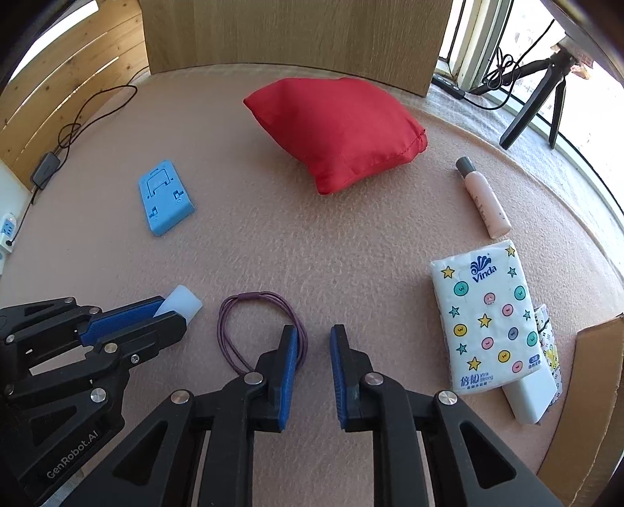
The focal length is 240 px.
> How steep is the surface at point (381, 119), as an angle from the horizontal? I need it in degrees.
21°.
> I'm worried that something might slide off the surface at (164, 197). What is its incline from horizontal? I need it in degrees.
3°.
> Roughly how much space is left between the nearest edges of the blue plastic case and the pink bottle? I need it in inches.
7.9 inches.
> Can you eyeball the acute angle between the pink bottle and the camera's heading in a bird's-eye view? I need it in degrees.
9°.
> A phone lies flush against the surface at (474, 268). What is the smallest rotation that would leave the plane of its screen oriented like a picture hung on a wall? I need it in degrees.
63°.
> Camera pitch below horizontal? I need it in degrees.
66°.
